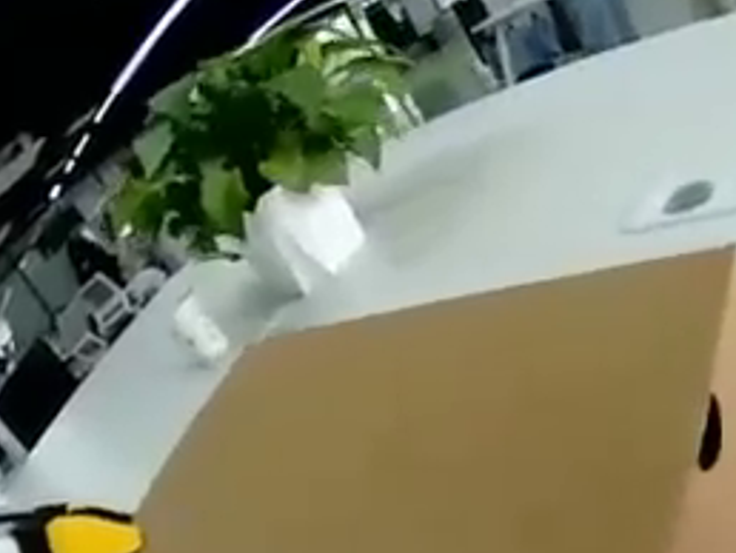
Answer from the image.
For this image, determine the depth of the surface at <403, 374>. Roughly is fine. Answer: From where the picture was taken, the surface at <403, 374> is about 0.20 m away.
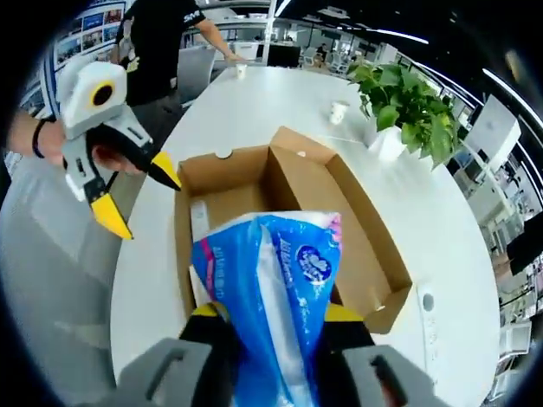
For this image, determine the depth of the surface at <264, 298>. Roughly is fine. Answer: From where the picture was taken, the surface at <264, 298> is about 0.07 m away.
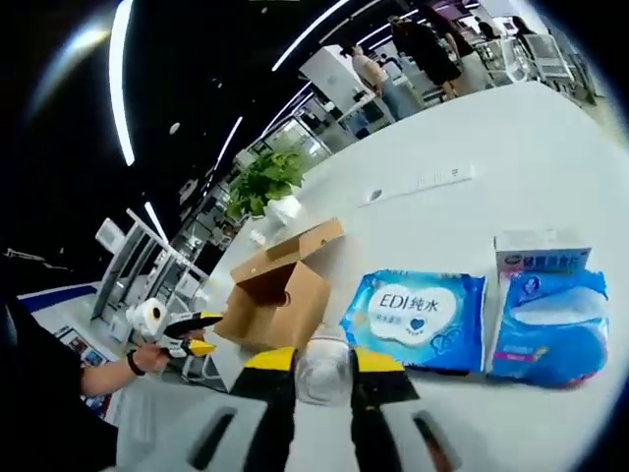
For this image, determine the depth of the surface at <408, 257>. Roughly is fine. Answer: From where the picture was taken, the surface at <408, 257> is about 0.31 m away.
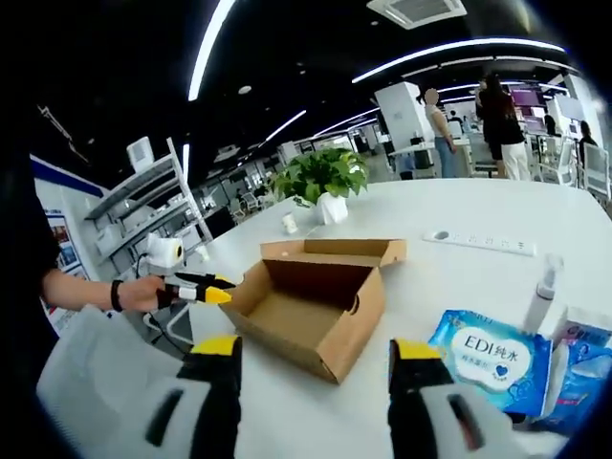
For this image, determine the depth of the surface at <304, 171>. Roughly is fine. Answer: From where the picture was taken, the surface at <304, 171> is about 0.68 m away.
